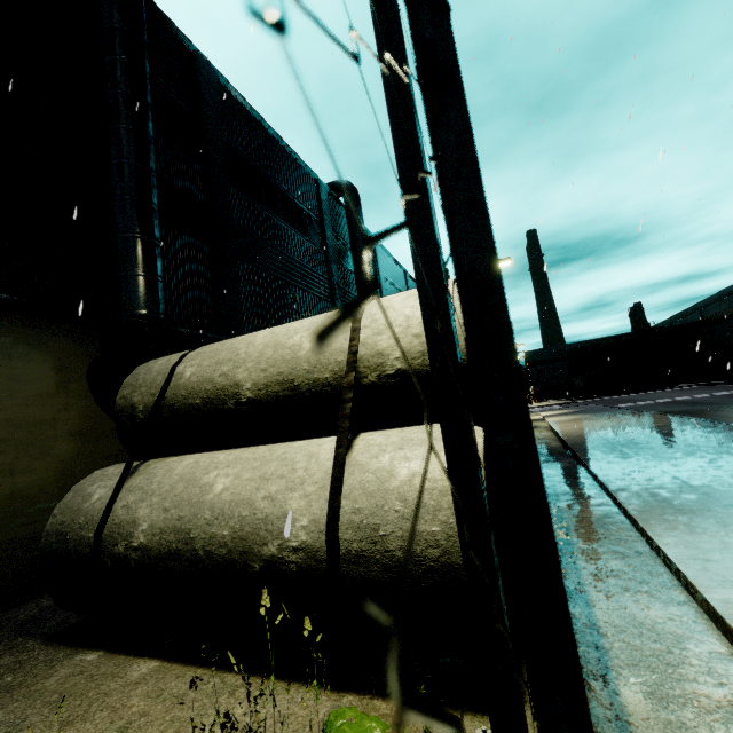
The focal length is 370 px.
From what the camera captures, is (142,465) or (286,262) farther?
(286,262)

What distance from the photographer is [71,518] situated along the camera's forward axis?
4.65 m

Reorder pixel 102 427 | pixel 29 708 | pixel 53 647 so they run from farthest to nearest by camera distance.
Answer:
pixel 102 427 > pixel 53 647 > pixel 29 708

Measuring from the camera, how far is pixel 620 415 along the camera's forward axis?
2136 cm

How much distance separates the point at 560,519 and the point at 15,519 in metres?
9.15

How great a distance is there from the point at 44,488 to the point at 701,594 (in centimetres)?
939

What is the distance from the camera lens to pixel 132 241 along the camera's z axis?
7.49 m

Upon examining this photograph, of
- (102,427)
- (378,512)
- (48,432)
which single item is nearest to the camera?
(378,512)

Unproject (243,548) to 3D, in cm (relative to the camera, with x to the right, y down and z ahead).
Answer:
(-116, 171, 345)

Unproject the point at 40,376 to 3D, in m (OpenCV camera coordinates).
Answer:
(-6.06, 0.18, 6.82)

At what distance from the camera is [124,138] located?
779cm

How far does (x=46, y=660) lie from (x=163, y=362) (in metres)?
3.86

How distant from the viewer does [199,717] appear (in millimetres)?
2908

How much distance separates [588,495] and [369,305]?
6.17 metres

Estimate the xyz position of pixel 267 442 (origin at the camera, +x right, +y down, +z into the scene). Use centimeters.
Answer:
(-135, 104, 498)

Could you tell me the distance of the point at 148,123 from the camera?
8.27 meters

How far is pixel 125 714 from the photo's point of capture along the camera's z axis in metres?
3.06

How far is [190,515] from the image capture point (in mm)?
3857

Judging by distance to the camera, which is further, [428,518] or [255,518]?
[255,518]

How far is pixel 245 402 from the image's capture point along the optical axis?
15.9ft

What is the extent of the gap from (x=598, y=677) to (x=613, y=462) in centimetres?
791

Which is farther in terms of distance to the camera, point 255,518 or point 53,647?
point 53,647

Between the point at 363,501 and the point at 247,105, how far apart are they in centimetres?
1704
